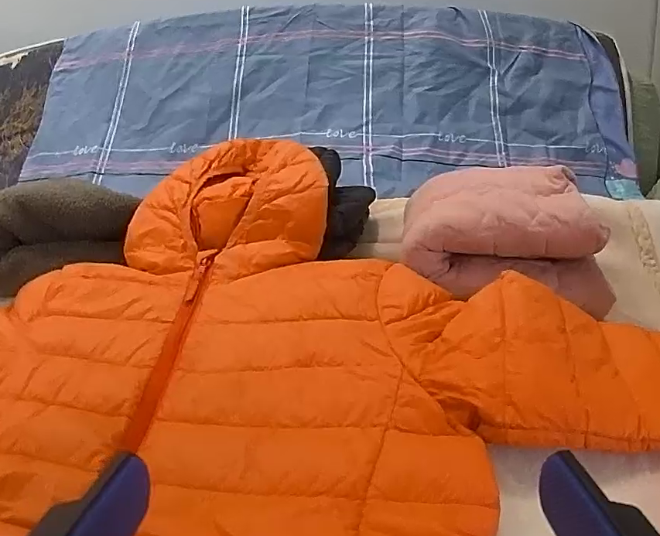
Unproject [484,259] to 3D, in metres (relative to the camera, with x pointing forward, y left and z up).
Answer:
(0.450, -0.151, 0.010)

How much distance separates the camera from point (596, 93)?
3.378ft

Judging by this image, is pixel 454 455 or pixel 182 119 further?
pixel 182 119

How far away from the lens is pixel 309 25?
1093 mm

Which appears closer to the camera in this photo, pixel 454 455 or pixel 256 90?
pixel 454 455

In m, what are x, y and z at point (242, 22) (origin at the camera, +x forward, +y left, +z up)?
(1.101, 0.225, 0.639)

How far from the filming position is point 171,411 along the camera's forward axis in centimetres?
30.4

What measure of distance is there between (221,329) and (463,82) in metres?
0.94

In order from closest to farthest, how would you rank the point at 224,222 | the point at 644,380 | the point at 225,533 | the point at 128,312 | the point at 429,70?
the point at 225,533, the point at 644,380, the point at 128,312, the point at 224,222, the point at 429,70

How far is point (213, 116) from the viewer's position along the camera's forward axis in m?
1.08

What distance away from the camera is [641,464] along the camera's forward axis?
0.25 metres

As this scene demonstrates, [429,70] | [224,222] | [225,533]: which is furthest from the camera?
[429,70]

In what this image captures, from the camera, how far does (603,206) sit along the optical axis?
0.69 metres

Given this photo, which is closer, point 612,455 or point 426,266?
point 612,455

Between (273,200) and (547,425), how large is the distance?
0.35m

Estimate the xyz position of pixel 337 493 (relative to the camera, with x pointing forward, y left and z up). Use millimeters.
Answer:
(232, -4, -118)

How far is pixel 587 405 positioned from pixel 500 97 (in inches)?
38.11

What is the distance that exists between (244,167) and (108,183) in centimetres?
59.3

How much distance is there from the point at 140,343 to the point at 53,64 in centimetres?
118.0

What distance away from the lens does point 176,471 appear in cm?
25.1

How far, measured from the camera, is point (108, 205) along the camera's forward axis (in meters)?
0.55

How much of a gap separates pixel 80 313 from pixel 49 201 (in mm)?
202

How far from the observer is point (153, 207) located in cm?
52.5
